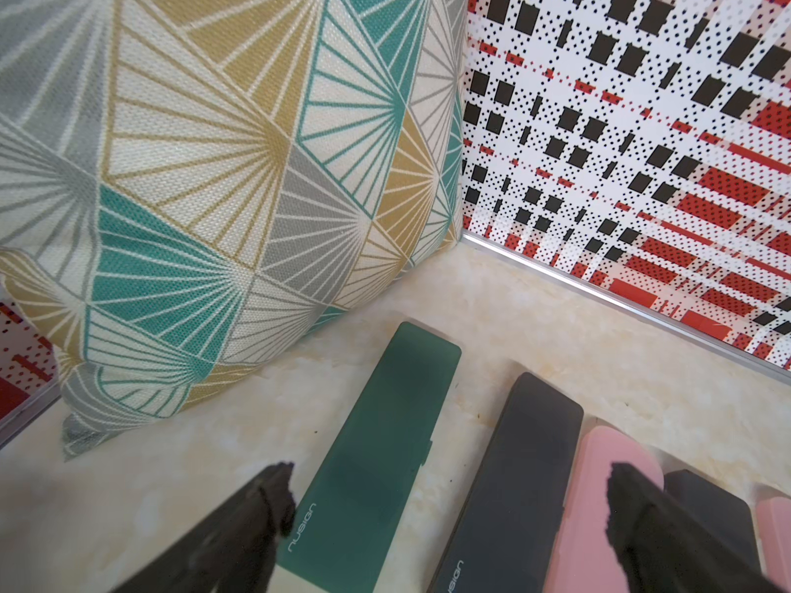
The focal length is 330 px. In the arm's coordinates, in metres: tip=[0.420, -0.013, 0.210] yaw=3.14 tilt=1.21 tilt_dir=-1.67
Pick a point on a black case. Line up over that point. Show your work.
Black case: at (496, 557)
Going straight down, the gripper lands at: (383, 556)
Gap right in the image ≈ 0.079 m
Gap up in the image ≈ 0.000 m
Image right, in the arm's axes = (cos(yaw), sin(yaw)) = (cos(3.14), sin(3.14)) = (-1.000, 0.002)
Image up, in the arm's axes = (-sin(yaw), cos(yaw)) = (-0.002, -1.000)
Move = gap right × image right + gap up × image up = 0.079 × (-1.000, 0.002) + 0.000 × (-0.002, -1.000) = (-0.079, 0.000) m
Goal = tip + move = (0.420, -0.013) + (-0.079, 0.000) = (0.341, -0.013) m
Distance to move = √((-0.079)² + 0.000²) = 0.079 m
Already lined up (within 0.02 m)? 0.079 ≥ 0.02, so no
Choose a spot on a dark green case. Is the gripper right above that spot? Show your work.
Dark green case: at (334, 550)
Going straight down, the gripper lands at: (383, 556)
Gap right in the image ≈ -0.032 m
Gap up in the image ≈ 0.002 m
Image right, in the arm's axes = (cos(yaw), sin(yaw)) = (cos(3.14), sin(3.14)) = (-1.000, 0.002)
Image up, in the arm's axes = (-sin(yaw), cos(yaw)) = (-0.002, -1.000)
Move = gap right × image right + gap up × image up = -0.032 × (-1.000, 0.002) + 0.002 × (-0.002, -1.000) = (0.032, -0.002) m
Goal = tip + move = (0.420, -0.013) + (0.032, -0.002) = (0.452, -0.015) m
Distance to move = √(0.032² + (-0.002)²) = 0.032 m
Lined up (within 0.02 m)? 0.032 ≥ 0.02, so no
